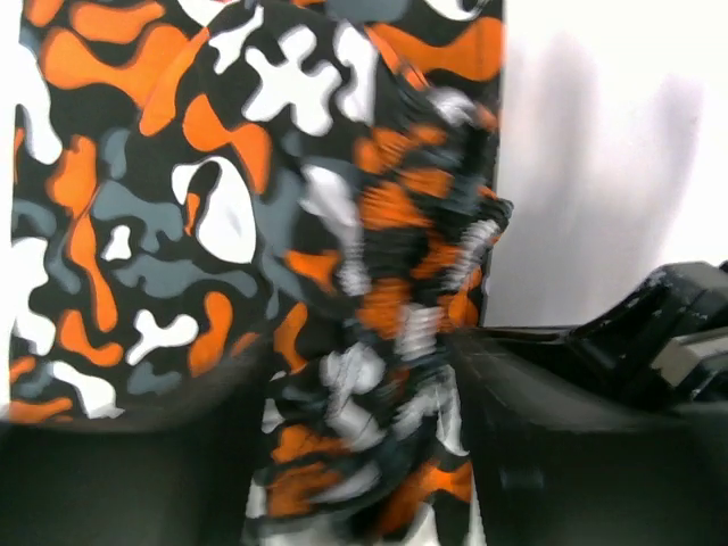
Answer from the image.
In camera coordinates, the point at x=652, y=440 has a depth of 2 in.
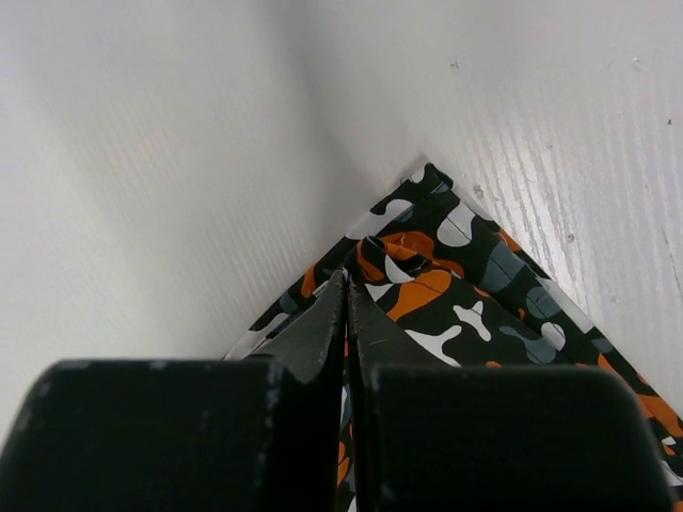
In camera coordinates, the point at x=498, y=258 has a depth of 7 in.
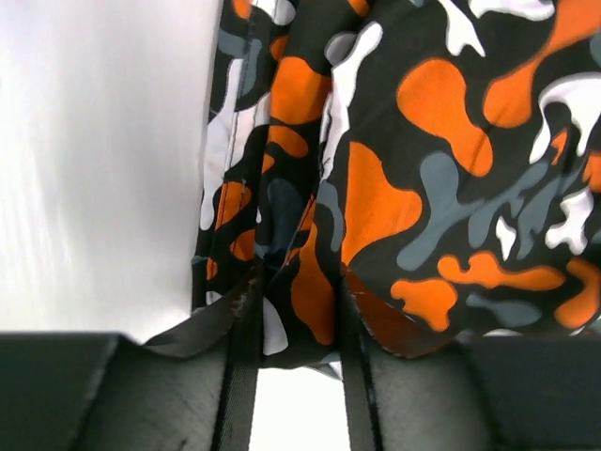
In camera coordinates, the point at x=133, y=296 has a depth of 6 in.
